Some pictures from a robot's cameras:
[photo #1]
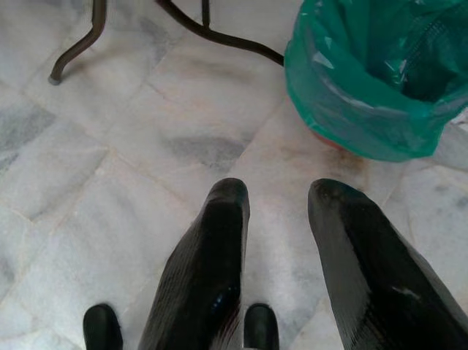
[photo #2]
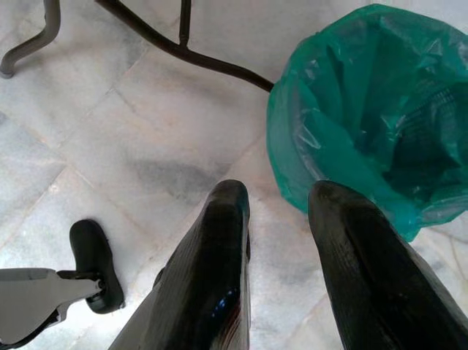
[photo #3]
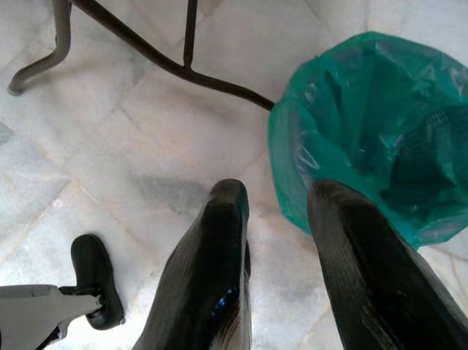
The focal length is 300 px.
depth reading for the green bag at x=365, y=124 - 50.1cm
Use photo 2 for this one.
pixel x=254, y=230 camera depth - 62.1cm
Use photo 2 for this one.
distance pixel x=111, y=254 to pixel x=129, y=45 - 47.0cm
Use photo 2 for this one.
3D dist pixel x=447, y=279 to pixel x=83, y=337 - 76.5cm
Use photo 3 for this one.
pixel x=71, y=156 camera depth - 66.1cm
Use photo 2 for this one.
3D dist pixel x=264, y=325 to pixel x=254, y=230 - 19.4cm
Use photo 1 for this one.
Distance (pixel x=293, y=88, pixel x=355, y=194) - 45.2cm
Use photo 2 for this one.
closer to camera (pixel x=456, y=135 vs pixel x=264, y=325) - Pixel x=456, y=135
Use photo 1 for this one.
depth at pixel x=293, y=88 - 50.1cm
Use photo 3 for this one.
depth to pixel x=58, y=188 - 64.8cm
